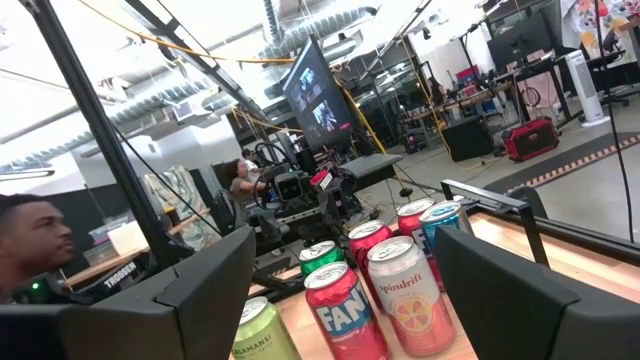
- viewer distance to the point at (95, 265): 205 centimeters
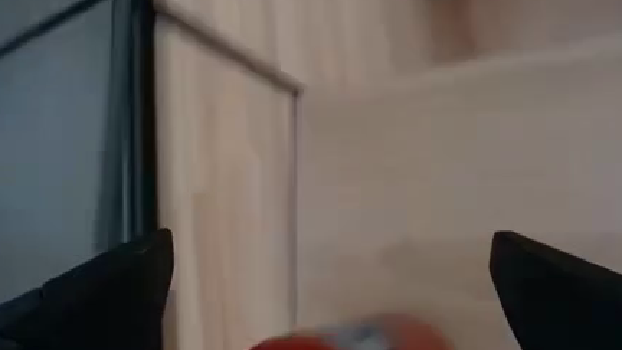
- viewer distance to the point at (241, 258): 35 centimeters
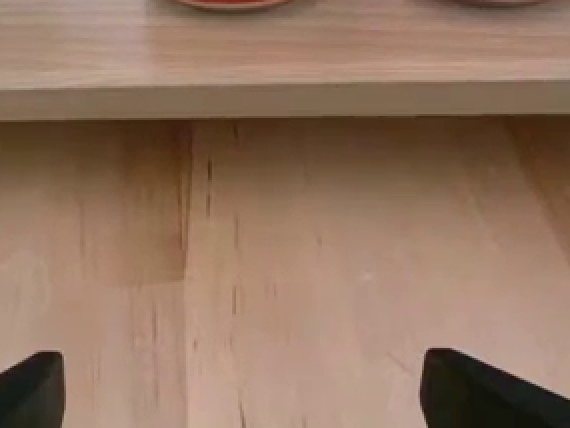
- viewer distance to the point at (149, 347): 17 centimeters
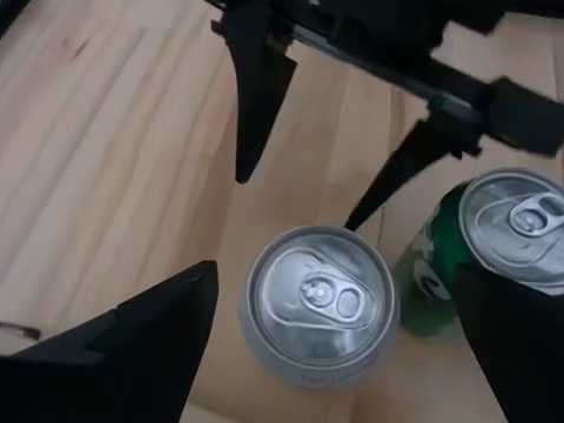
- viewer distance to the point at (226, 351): 25 centimeters
